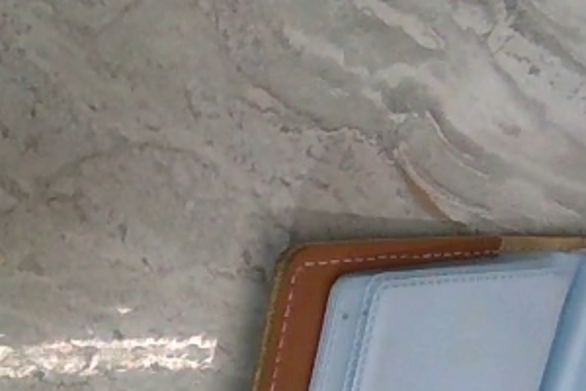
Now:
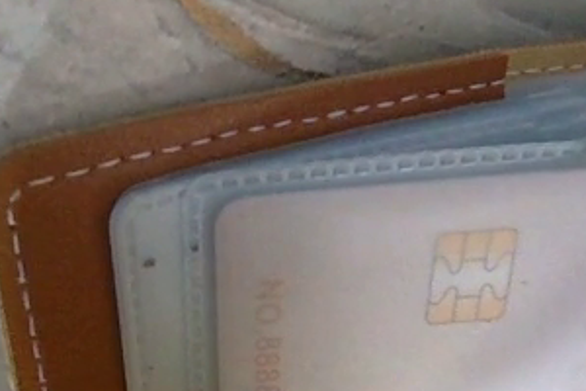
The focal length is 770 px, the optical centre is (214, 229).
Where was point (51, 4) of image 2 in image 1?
[358, 178]
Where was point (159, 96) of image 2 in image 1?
[390, 225]
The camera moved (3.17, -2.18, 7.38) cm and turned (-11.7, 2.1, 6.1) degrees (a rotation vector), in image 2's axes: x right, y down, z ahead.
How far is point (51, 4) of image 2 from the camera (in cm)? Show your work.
Match in image 1: (358, 178)
Lens distortion: small
Corrected for the turn = (358, 178) rotated by (11.7, -2.1, -6.1) degrees = (319, 2)
Shift in x = 319 − 51 = 268 px
Pixels from centre = 319 − 214 = 105 px
Depth = (focal length × move right − pixels from centre × move ahead) ÷ shift = (770 × 3.17 − 105 × 7.38) ÷ 268 = (2440.9 − 774.9) ÷ 268 = 1666 ÷ 268 = 6.2 cm
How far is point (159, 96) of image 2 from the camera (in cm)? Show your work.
Match in image 1: (390, 225)
Lens distortion: small
Corrected for the turn = (390, 225) rotated by (11.7, -2.1, -6.1) degrees = (355, 49)
Shift in x = 355 − 159 = 196 px
Pixels from centre = 355 − 214 = 141 px
Depth = (focal length × move right − pixels from centre × move ahead) ÷ shift = (770 × 3.17 − 141 × 7.38) ÷ 196 = (2440.9 − 1040.58) ÷ 196 = 1400.32 ÷ 196 = 7.1 cm
